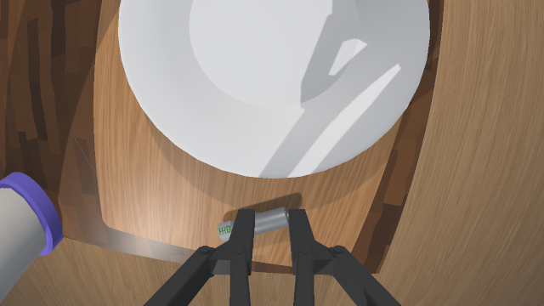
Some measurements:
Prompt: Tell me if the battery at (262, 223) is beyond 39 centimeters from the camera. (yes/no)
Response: No.

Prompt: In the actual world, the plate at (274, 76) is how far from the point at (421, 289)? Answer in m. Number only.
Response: 1.896

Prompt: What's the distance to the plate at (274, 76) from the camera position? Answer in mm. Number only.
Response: 156

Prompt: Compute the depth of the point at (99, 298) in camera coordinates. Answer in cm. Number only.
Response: 158.2

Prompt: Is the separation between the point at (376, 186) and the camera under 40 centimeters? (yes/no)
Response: Yes.

